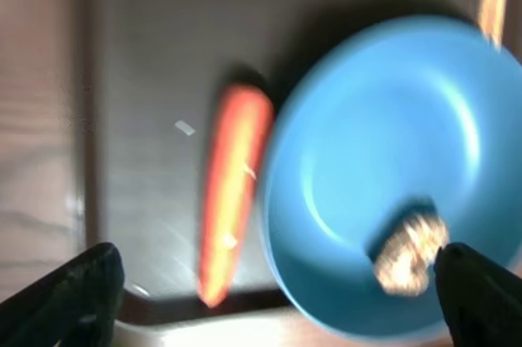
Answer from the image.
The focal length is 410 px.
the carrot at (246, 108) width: 3 cm
